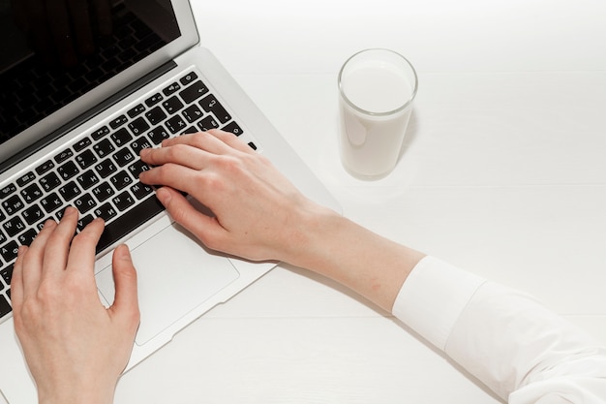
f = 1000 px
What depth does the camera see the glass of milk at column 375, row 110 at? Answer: I'd estimate 83.6 cm.
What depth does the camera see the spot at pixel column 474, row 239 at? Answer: I'd estimate 88.0 cm.
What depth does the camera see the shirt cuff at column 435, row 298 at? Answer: I'd estimate 81.8 cm.
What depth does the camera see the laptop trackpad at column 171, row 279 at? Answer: I'd estimate 84.3 cm.
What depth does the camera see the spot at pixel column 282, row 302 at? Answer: I'd estimate 85.5 cm.
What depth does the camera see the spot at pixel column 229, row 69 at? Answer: I'd estimate 94.7 cm.
